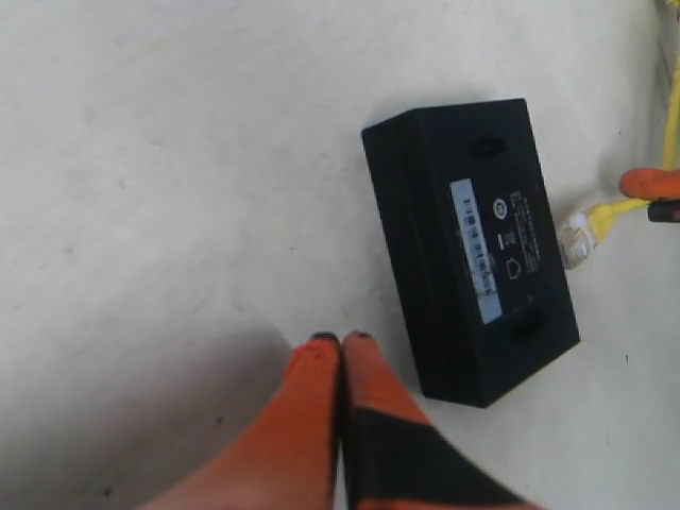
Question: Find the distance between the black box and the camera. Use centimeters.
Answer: 14.1 centimeters

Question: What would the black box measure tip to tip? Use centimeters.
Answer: 7.9 centimeters

